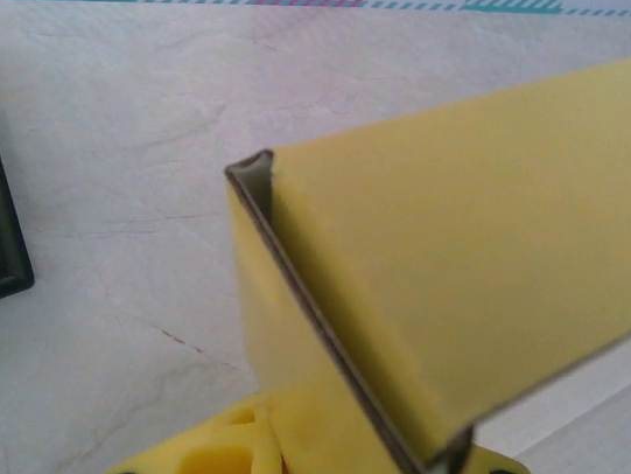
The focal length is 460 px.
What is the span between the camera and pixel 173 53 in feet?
0.926

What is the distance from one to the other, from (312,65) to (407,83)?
2.38 inches

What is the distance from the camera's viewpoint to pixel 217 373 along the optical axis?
160 millimetres

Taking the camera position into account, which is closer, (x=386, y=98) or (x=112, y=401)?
(x=112, y=401)

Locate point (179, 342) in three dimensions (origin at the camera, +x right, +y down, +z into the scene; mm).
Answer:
(-50, 39, 166)

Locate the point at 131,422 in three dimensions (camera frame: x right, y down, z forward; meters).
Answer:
(-0.060, 0.061, 0.146)

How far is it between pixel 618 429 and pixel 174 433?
0.512 feet

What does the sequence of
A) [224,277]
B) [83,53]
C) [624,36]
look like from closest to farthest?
[224,277]
[83,53]
[624,36]

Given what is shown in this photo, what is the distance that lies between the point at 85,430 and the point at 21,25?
26.3 cm

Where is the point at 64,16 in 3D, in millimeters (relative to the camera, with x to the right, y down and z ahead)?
(-161, -141, 294)

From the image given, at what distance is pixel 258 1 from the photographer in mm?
360

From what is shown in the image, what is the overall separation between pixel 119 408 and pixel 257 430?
0.094 metres

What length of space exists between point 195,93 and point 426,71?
147mm

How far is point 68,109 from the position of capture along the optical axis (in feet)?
0.787

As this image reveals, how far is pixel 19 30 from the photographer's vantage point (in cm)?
28.0

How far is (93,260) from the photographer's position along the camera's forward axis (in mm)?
183

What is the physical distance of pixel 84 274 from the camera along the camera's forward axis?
17.9 centimetres

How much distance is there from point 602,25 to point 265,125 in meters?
0.300

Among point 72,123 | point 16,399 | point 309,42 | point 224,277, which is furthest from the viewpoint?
point 309,42

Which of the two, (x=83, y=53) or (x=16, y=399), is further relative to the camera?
(x=83, y=53)

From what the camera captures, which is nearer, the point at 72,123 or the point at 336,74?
the point at 72,123

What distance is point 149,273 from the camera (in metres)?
0.182

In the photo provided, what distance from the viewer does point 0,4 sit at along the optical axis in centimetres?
29.5
